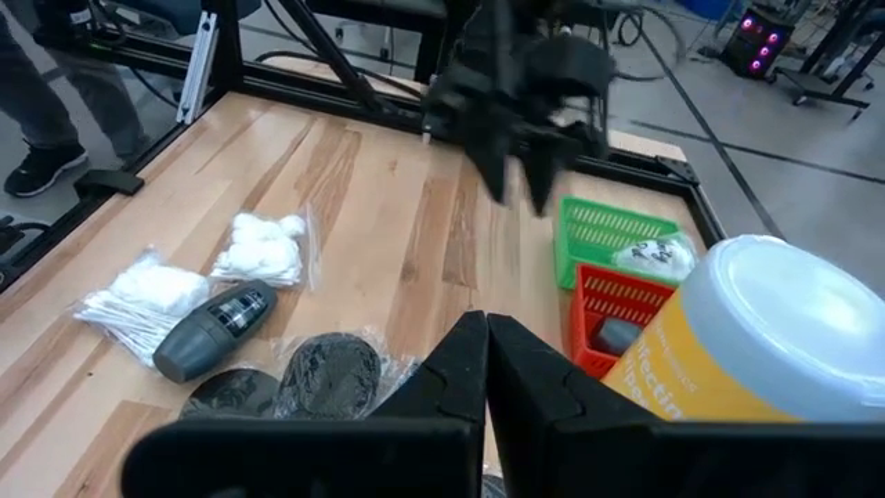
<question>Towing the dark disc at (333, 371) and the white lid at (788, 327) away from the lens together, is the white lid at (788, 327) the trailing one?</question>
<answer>Yes.</answer>
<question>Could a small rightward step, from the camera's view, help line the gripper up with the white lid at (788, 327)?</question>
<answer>Yes.</answer>
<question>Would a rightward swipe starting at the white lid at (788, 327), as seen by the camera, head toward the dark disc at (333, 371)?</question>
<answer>No.</answer>
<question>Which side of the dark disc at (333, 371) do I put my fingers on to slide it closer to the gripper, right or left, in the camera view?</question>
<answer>Left.</answer>
